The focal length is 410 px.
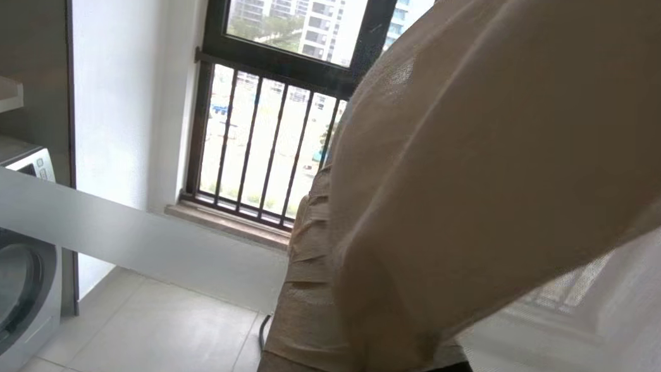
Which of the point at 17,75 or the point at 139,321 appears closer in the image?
the point at 17,75

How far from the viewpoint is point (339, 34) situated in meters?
1.775

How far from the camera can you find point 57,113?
4.242 feet

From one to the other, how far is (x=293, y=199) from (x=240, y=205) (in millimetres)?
299

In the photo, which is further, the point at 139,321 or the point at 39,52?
the point at 139,321

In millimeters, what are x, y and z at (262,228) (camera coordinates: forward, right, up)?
(2058, -347, -222)

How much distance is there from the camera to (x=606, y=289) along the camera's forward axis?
195.6cm

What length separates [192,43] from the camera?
173.7cm

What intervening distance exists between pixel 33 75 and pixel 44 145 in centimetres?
22.6

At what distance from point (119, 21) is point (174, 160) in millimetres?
709

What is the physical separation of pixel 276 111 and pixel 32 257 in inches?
44.19

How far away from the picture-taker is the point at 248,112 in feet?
6.328

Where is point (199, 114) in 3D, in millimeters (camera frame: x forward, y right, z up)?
(1958, -635, 342)

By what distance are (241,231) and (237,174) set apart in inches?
11.40

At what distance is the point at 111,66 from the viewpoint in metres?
1.429

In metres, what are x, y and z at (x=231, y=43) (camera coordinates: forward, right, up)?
(1.823, -0.446, 0.639)

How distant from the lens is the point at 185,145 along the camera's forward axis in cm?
195.7

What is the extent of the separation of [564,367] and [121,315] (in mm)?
2074

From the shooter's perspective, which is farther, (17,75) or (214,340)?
(214,340)

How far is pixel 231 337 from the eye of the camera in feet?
5.810

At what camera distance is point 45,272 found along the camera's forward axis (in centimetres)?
132.6
